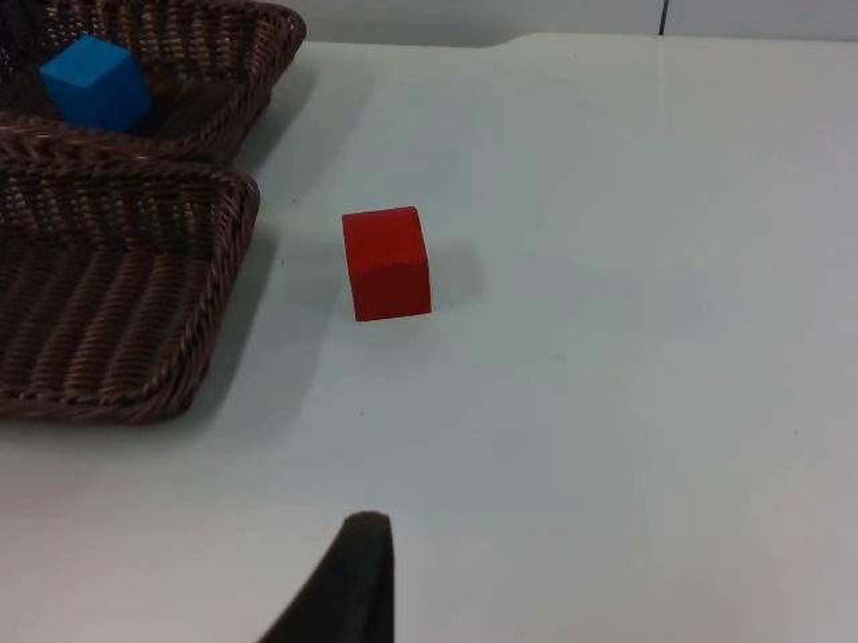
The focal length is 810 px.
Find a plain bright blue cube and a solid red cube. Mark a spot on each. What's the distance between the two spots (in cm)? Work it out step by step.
Plain bright blue cube: at (94, 81), depth ≈ 58.9 cm
Solid red cube: at (385, 251), depth ≈ 48.3 cm
Offset in the image plane ≈ 25.1 cm
Depth offset = 58.9 − 48.3 = 10.6 cm
Distance = √(offset in the image plane² + depth offset²) = √(25.1² + 10.6²) = 27.2 cm
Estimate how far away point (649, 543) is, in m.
0.411
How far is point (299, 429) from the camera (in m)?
0.466
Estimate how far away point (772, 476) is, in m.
0.433
